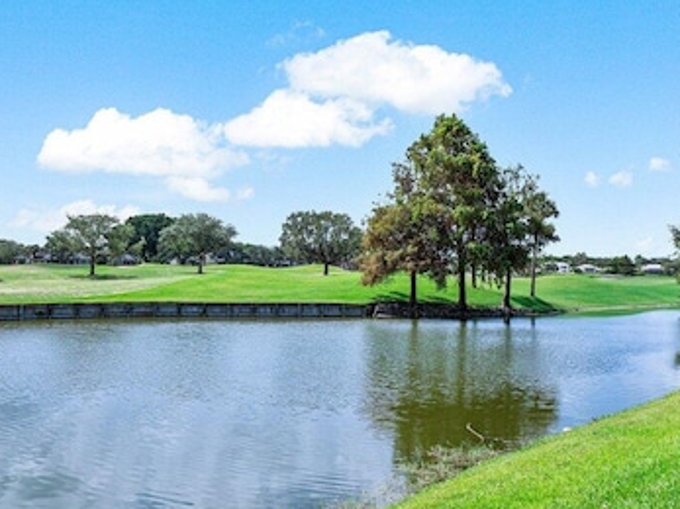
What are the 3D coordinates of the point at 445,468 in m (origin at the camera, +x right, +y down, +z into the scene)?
(2.08, 4.31, 14.01)

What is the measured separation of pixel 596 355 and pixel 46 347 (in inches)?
1058

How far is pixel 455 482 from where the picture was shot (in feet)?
38.7

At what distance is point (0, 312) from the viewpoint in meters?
46.8

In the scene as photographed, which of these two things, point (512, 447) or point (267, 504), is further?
point (512, 447)

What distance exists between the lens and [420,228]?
5834 centimetres

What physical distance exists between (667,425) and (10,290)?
212 feet

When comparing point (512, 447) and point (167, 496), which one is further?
point (512, 447)

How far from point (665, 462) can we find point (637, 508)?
220 centimetres

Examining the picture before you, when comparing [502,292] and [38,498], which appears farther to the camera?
[502,292]

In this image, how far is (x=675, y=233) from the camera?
7507cm

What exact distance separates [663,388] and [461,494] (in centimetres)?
1747

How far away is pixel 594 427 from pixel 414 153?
46544 millimetres

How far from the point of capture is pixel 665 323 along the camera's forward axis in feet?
181

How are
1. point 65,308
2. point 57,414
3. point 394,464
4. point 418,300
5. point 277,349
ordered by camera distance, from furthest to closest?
point 418,300
point 65,308
point 277,349
point 57,414
point 394,464

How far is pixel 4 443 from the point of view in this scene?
49.4 ft

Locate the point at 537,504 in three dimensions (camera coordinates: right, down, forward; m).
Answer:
(2.36, 3.03, 8.58)

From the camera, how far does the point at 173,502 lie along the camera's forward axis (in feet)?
38.2

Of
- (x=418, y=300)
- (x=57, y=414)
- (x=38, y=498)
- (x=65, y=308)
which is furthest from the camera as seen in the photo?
(x=418, y=300)

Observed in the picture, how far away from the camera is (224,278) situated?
7727cm

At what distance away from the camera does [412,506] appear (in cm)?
1014

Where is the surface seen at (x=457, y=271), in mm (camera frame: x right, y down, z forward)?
(9570, 1446, 58874)

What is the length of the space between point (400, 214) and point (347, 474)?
148ft
